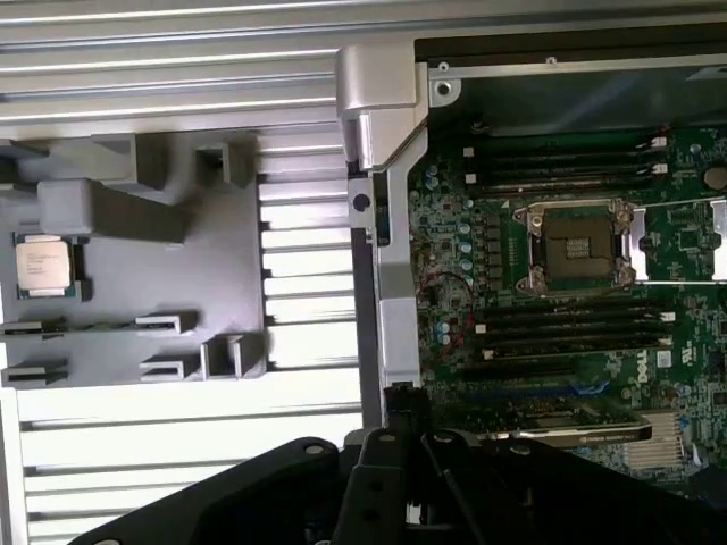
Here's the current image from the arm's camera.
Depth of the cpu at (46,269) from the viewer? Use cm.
about 35 centimeters
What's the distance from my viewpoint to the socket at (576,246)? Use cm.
about 35 centimeters
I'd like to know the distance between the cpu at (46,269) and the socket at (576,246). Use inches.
about 17 inches
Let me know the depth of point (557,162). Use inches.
about 14 inches
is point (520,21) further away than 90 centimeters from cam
no
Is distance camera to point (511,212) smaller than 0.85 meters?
yes
